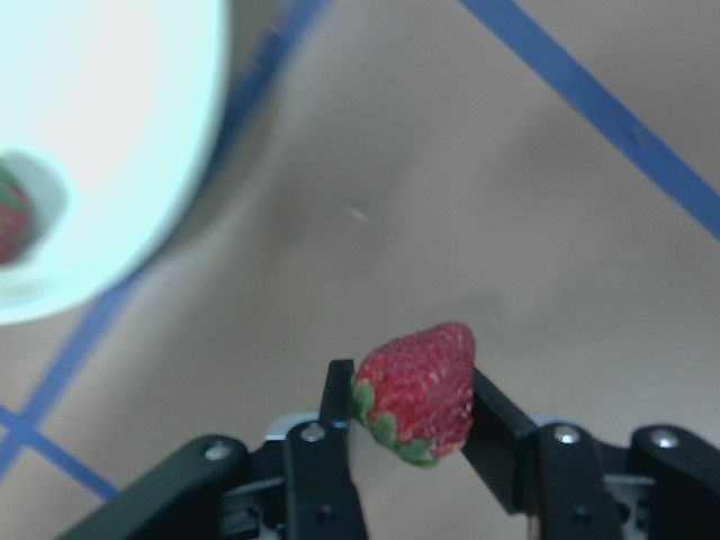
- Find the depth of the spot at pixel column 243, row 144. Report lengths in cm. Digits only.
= 17.2
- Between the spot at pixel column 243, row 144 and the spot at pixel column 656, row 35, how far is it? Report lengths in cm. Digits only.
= 12.9
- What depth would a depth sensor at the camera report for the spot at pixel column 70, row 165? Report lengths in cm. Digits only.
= 17.2
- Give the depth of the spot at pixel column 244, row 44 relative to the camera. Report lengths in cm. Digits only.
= 16.2
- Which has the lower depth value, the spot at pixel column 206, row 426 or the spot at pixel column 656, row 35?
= spot at pixel column 656, row 35
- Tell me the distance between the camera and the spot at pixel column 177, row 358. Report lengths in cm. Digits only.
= 20.0
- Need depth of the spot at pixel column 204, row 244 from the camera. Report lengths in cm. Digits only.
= 18.4
